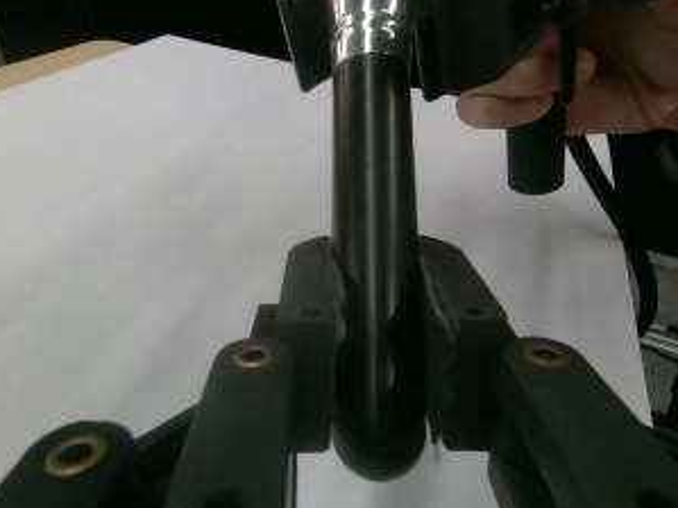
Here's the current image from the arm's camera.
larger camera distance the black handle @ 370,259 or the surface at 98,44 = surface at 98,44
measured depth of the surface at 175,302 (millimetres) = 236
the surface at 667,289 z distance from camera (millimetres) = 1326
